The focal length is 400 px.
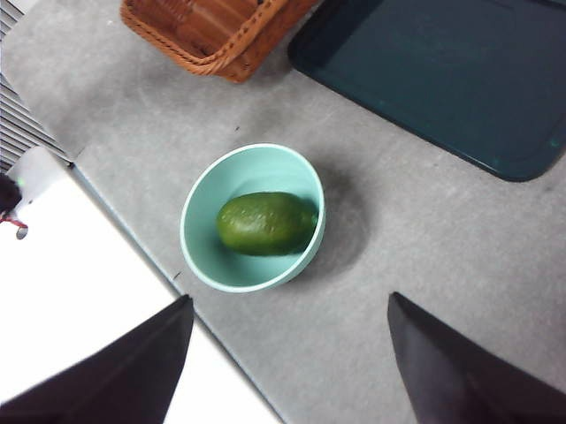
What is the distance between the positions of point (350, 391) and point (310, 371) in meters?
0.032

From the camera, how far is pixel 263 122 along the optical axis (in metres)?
0.398

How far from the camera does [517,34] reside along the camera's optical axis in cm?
33.1

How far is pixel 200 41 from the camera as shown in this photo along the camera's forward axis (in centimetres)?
46.1

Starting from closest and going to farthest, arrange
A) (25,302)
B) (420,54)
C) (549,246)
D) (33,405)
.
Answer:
(33,405), (549,246), (420,54), (25,302)

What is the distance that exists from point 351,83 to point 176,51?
17.2 cm

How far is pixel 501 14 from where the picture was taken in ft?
1.124

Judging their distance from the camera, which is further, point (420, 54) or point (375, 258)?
point (420, 54)

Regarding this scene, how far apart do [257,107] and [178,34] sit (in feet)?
0.513

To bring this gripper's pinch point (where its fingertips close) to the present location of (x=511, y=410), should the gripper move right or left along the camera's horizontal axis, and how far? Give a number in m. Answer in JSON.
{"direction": "right", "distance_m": 0.035}

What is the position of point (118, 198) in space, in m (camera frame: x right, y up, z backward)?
(-0.184, 0.014, -0.431)

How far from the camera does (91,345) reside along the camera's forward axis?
37.7 centimetres

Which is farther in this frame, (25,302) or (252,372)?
(25,302)

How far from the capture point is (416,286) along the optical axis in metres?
0.296

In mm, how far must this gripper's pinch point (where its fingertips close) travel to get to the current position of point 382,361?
193

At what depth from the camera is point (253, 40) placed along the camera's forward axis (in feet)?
1.213

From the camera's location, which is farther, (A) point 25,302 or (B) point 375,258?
(A) point 25,302

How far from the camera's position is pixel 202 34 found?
0.463 meters

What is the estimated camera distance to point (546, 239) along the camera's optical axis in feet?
0.907

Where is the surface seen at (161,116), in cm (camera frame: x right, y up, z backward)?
(-14.5, 10.7, -45.2)

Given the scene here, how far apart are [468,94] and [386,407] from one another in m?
0.251

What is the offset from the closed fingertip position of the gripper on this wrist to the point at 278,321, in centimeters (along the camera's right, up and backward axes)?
(-1.1, -6.0, -20.1)

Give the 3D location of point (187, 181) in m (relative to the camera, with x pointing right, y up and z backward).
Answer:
(-0.105, 0.030, -0.407)

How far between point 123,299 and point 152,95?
0.235m

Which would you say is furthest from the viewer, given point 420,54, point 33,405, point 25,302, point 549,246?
point 25,302

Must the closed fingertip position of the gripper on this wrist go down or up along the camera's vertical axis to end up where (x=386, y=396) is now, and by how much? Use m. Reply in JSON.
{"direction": "down", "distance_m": 0.099}

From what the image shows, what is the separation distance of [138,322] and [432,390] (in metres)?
0.331
